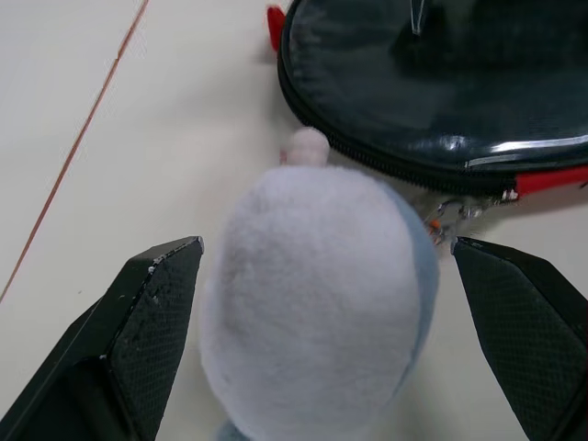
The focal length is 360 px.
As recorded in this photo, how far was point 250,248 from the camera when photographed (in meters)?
0.093

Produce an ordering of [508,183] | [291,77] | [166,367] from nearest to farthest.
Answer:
[166,367]
[508,183]
[291,77]

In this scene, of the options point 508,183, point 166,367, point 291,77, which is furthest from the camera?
point 291,77

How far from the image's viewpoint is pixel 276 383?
0.086m

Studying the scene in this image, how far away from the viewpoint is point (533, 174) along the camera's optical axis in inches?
5.34

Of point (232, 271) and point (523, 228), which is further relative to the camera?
point (523, 228)

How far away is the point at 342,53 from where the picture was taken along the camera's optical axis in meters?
0.182

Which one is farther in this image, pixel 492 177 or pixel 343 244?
pixel 492 177

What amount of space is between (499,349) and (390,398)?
0.095 feet

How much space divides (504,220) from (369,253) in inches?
3.20

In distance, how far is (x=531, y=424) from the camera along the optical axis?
2.68 inches

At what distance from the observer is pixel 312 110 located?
16.9cm

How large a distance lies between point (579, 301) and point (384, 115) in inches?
4.48

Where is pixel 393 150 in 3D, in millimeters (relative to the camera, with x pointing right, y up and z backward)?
(41, 30, -148)

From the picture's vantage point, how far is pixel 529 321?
69 millimetres

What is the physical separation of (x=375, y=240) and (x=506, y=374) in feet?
0.133

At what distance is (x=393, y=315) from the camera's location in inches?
3.42

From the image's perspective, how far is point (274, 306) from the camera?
0.290 feet

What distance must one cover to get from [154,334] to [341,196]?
0.181ft

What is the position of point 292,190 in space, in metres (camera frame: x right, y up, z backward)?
(0.000, 0.008, -0.097)

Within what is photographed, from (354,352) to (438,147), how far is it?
0.317 ft

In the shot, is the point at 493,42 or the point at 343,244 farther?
the point at 493,42

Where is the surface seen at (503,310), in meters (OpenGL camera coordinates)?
(0.046, -0.019, -0.078)
